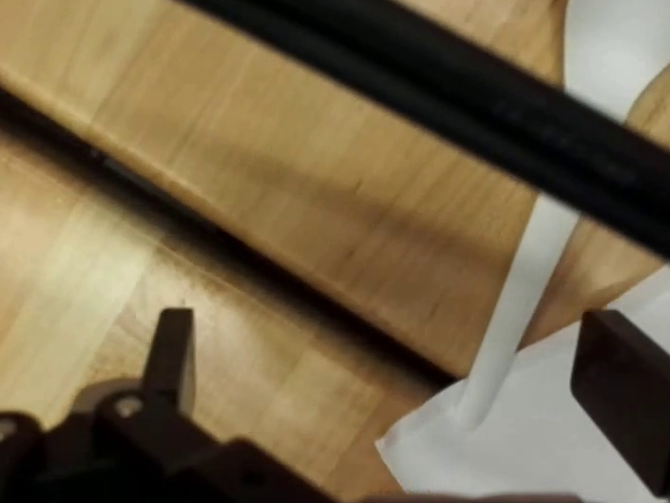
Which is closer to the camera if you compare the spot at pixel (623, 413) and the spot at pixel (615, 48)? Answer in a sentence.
Out of the spot at pixel (623, 413) and the spot at pixel (615, 48), closest to the camera is the spot at pixel (623, 413).
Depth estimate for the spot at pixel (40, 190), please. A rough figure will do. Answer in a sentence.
Seen from the camera, the spot at pixel (40, 190) lies at a depth of 8 in.
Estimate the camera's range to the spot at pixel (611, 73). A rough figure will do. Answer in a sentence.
From the look of it, the spot at pixel (611, 73) is 8 in from the camera.
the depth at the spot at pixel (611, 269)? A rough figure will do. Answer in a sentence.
Along the camera's viewing axis, the spot at pixel (611, 269) is 8 in out.
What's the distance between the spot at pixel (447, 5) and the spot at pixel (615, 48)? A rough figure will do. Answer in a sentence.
As the crow flies, the spot at pixel (447, 5) to the spot at pixel (615, 48) is 2 in.
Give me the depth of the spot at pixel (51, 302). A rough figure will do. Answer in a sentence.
Looking through the camera, the spot at pixel (51, 302) is about 8 in away.
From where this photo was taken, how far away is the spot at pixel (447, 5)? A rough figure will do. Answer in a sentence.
From the viewpoint of this photo, the spot at pixel (447, 5) is 7 in away.
